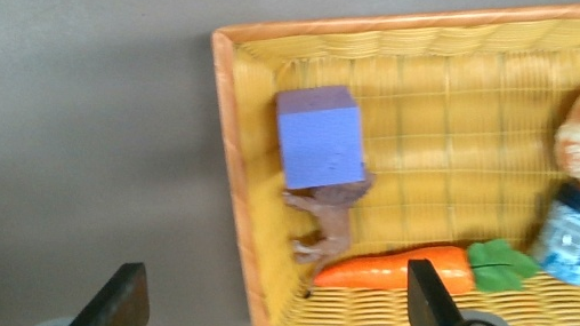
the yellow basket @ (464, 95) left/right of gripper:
right
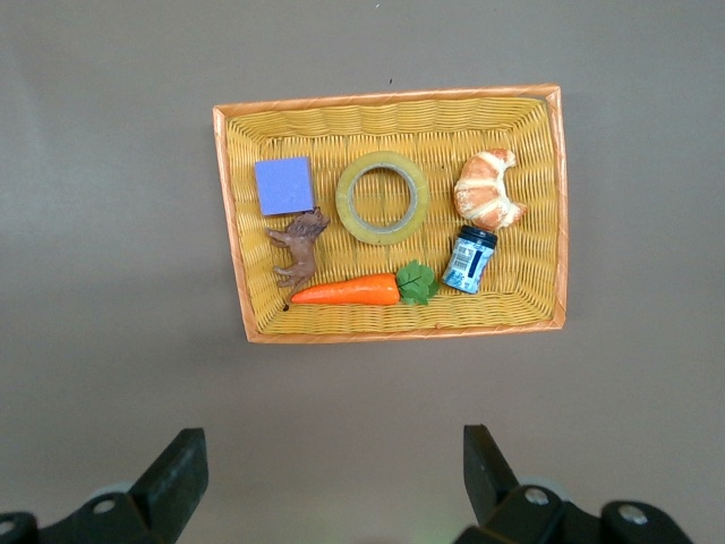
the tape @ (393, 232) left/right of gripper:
right
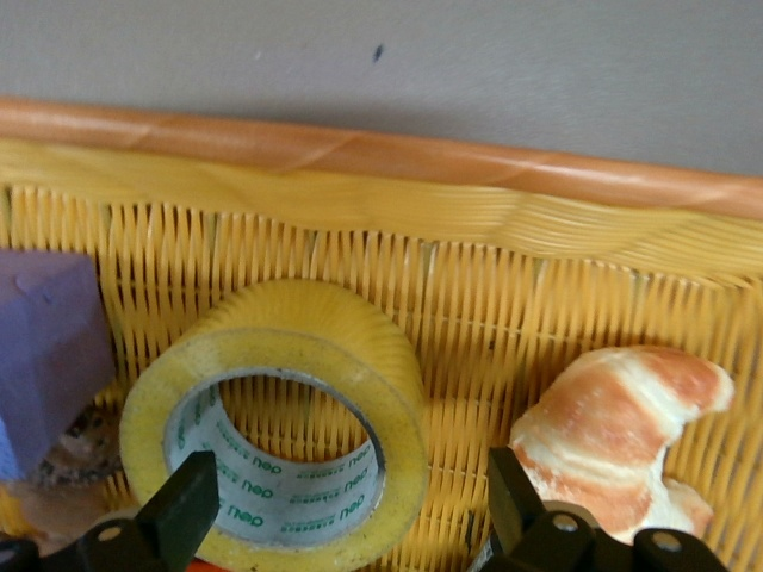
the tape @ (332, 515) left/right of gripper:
left
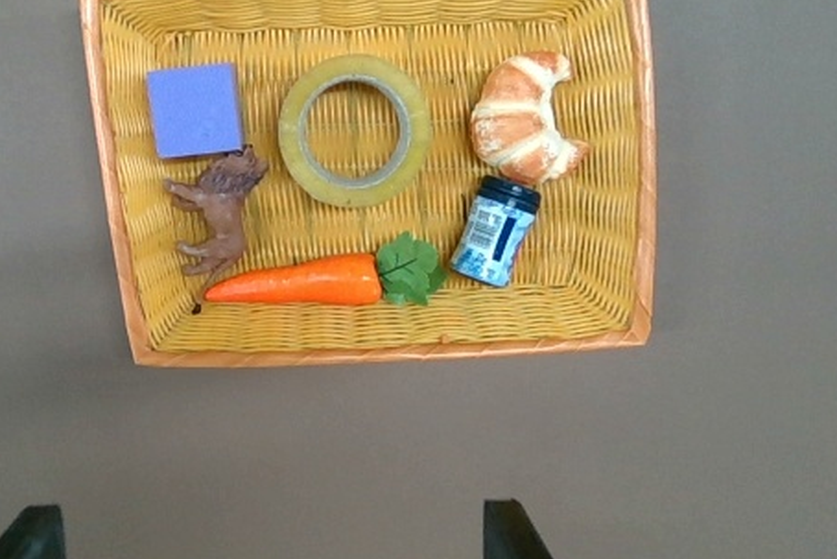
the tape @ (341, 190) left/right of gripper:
right
